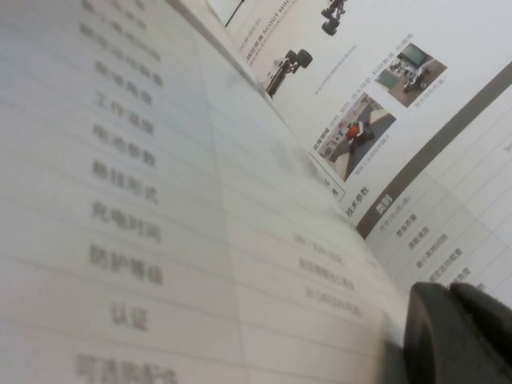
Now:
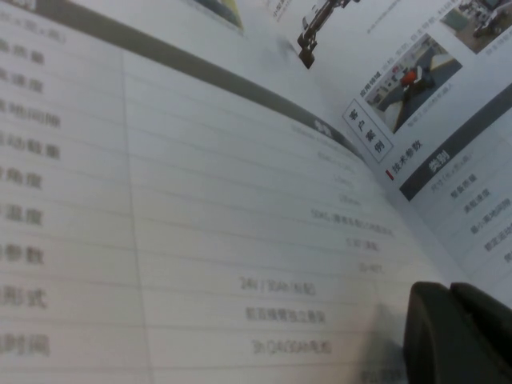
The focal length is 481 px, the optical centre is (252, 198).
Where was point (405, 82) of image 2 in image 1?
[349, 135]
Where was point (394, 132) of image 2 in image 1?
[345, 180]
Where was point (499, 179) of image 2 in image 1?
[435, 217]
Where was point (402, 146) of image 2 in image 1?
[352, 192]
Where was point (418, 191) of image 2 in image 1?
[370, 232]
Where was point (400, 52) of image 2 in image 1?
[343, 110]
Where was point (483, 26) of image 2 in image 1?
[411, 82]
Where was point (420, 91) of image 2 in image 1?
[362, 143]
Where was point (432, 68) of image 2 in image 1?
[371, 122]
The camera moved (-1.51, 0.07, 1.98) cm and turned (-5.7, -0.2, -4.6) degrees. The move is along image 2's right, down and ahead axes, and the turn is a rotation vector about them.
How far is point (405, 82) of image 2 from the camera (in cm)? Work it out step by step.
Match in image 1: (349, 135)
Lens distortion: small
With the camera's turn undone = (349, 135) rotated by (5.7, 0.2, 4.6) degrees = (359, 94)
Shift in x = 359 - 405 = -46 px
Pixels from centre = 359 - 252 = 107 px
Depth = (focal length * move right - pixels from centre * move ahead) / shift = (481 * (-1.51) - 107 * 1.98) / (-46) = (-726.31 - 211.86) / (-46) = -938.17 / (-46) = 20.4 cm
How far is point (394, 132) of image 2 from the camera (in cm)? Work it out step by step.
Match in image 1: (345, 180)
Lens distortion: small
With the camera's turn undone = (345, 180) rotated by (5.7, 0.2, 4.6) degrees = (351, 139)
Shift in x = 351 - 394 = -43 px
Pixels from centre = 351 - 252 = 99 px
Depth = (focal length * move right - pixels from centre * move ahead) / shift = (481 * (-1.51) - 99 * 1.98) / (-43) = (-726.31 - 196.02) / (-43) = -922.33 / (-43) = 21.4 cm
